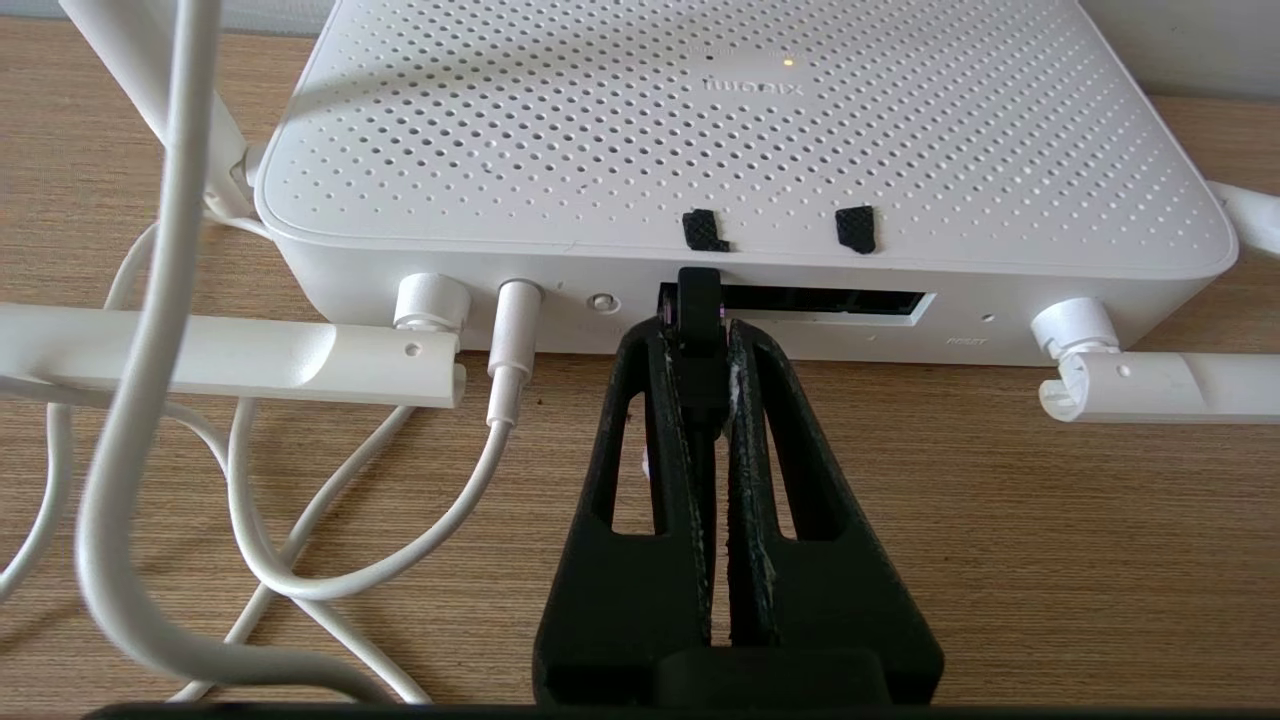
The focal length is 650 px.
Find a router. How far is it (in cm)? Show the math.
Location: (908, 158)
Opposite edges: (255, 182), (1204, 182)
Size in the image = 1204 − 255 = 949 px
Real size ≈ 19.8 cm
Depth = focal length × real size ÷ size in the image = 650 × 19.8 ÷ 949 = 13.6 cm
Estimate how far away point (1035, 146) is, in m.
0.142
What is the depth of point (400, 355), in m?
0.115
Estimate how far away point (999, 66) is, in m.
0.159
